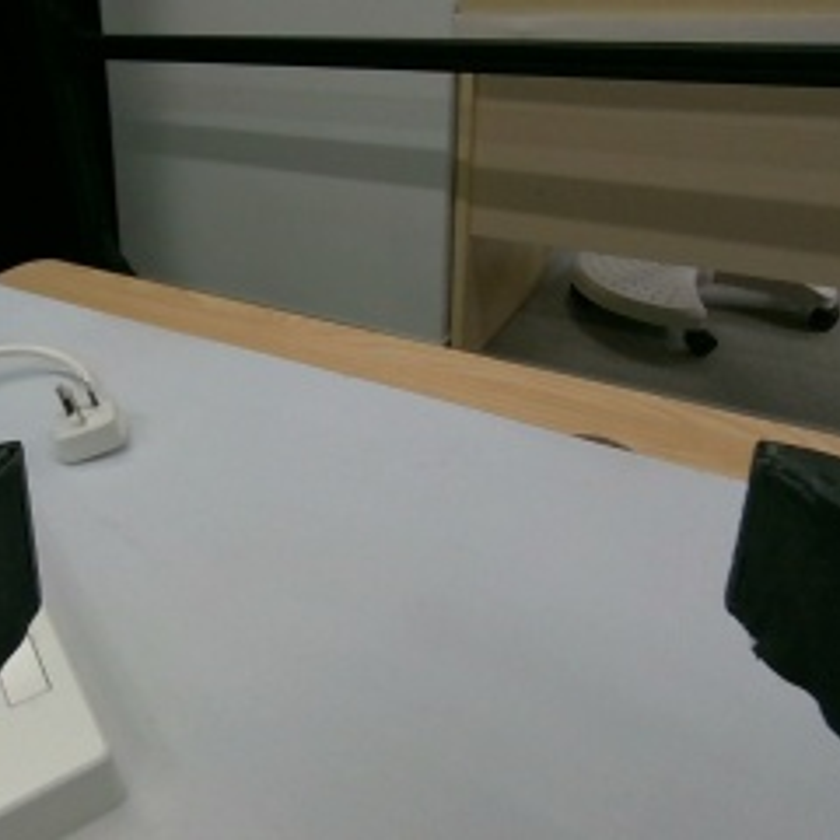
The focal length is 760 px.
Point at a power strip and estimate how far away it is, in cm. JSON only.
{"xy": [29, 782], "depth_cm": 22.2}
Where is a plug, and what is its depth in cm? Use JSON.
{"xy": [89, 432], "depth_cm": 39.4}
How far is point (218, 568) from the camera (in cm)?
32.9
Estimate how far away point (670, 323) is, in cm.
170.9
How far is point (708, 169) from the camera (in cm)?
127.0
